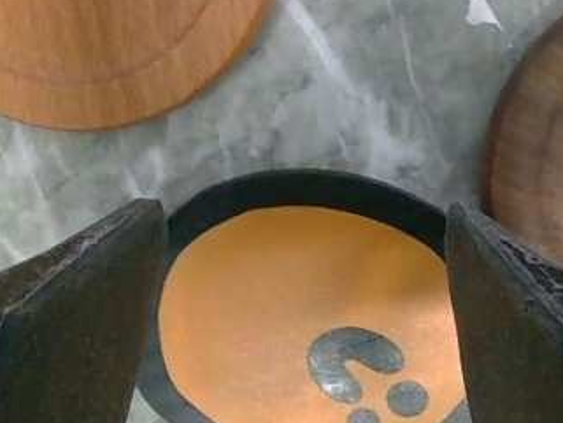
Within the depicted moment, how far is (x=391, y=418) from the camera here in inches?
6.76

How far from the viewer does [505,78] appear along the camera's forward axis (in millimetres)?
143

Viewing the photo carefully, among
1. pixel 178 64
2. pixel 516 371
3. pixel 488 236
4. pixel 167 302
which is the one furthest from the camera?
pixel 167 302

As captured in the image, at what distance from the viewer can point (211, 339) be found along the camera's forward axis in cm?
16.9

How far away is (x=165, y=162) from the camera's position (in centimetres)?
15.7

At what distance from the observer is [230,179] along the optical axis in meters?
0.16

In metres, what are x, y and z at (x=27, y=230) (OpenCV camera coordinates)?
(-0.059, 0.004, 0.166)

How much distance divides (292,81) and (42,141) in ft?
0.19

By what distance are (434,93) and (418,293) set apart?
4.6 cm

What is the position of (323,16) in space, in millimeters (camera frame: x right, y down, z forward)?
(9, -42, 143)

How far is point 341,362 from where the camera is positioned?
16.8 cm

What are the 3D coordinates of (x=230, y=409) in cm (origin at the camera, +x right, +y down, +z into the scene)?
(-1.2, 4.8, 17.5)

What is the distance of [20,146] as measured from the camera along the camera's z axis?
0.16 meters

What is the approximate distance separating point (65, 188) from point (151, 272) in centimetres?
3.3

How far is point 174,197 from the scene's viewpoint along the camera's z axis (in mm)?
160

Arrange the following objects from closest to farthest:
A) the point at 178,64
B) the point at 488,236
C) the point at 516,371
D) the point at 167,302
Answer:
the point at 516,371, the point at 488,236, the point at 178,64, the point at 167,302

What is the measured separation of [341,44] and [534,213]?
0.181 ft

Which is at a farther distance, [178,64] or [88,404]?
[178,64]

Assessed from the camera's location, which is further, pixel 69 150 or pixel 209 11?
pixel 69 150

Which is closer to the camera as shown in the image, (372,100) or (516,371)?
(516,371)

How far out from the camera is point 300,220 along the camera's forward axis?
156mm

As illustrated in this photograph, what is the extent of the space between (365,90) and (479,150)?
0.03 meters
